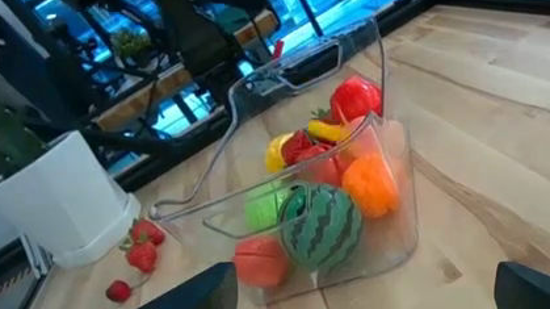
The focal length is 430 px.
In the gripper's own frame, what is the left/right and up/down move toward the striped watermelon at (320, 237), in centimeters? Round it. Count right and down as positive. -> -2, 6
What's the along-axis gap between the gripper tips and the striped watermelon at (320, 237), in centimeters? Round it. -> 17
